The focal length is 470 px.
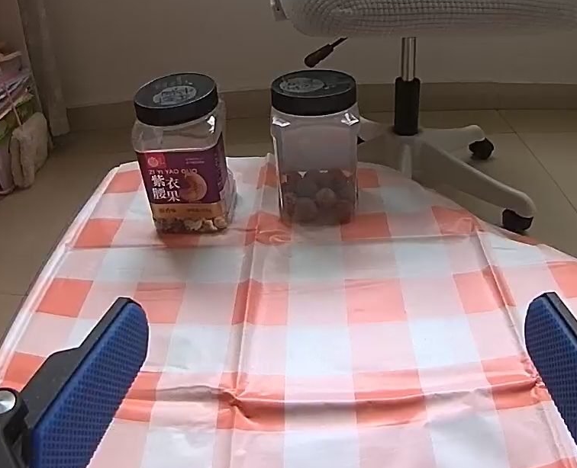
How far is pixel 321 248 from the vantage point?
1.677ft

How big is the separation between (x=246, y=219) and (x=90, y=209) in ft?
0.750

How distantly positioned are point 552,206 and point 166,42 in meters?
1.139

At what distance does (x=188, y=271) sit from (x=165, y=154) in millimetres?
127

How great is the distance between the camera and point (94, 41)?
1.261 meters

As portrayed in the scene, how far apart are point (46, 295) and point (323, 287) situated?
1.010ft

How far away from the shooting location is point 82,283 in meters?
0.495

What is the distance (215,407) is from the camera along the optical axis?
36.6 cm

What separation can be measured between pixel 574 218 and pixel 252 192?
73.5 centimetres

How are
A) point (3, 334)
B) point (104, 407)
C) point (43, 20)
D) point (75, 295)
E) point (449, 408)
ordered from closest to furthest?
point (104, 407) < point (449, 408) < point (75, 295) < point (3, 334) < point (43, 20)

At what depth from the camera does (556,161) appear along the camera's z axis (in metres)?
1.085

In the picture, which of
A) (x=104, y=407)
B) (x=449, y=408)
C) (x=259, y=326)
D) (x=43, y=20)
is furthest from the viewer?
(x=43, y=20)

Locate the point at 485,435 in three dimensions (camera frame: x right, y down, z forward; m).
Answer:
(0.145, 0.160, 0.316)

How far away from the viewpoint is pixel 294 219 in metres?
0.548

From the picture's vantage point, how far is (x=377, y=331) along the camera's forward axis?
417mm

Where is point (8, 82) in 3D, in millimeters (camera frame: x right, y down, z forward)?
(-805, -392, 1108)

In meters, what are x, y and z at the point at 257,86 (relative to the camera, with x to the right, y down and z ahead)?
(-0.097, -0.439, 1.361)

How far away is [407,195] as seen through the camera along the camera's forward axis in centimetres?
57.6

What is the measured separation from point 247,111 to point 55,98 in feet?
1.994

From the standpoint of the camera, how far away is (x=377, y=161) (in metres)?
0.924

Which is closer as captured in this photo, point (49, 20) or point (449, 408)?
point (449, 408)

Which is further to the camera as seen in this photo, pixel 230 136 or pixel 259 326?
pixel 230 136

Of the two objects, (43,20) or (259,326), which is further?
(43,20)
